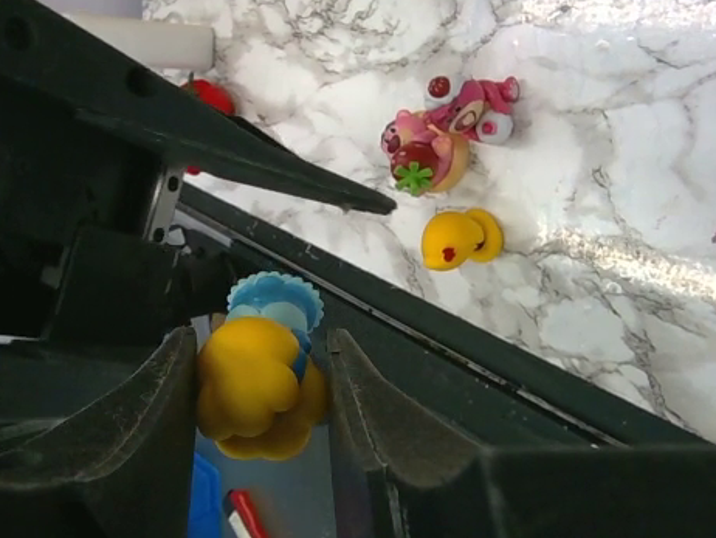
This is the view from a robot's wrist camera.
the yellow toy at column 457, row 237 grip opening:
3.1 centimeters
